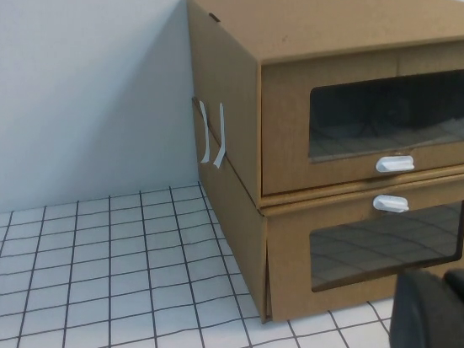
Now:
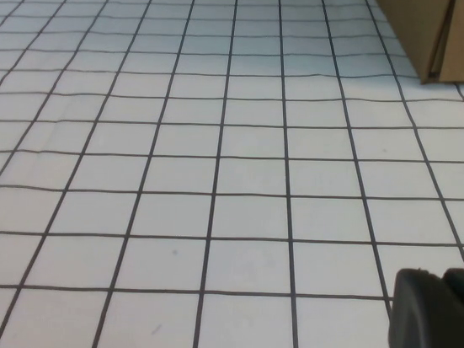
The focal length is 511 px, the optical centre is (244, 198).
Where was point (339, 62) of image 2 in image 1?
[199, 311]
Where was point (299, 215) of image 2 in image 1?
out of view
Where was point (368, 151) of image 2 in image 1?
out of view
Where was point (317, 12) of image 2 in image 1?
[178, 253]
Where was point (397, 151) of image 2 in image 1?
out of view
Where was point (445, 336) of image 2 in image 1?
on the gripper
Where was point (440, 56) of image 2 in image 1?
[270, 306]
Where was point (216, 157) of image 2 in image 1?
out of view
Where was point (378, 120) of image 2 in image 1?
out of view
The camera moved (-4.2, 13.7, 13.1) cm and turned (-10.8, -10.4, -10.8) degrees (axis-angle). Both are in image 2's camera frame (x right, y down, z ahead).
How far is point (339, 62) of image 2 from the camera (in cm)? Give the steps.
In image 1: (199, 311)
Lens distortion: small
With the camera's turn undone = (199, 311) rotated by (10.8, 10.4, 10.8) degrees = (281, 212)
Disparity in y = 212 - 62 = 150 px
Pixels from centre = 212 - 198 = 14 px
Depth = (focal length · move down - pixels from centre · move ahead) / disparity = (511 · 13.7 - 14 · 13.1) / 150 = (7000.7 - 183.4) / 150 = 6817.3 / 150 = 45.4 cm
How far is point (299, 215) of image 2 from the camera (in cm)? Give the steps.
In image 1: out of view, so can't triangulate
Estimated depth ≈ 31.2 cm
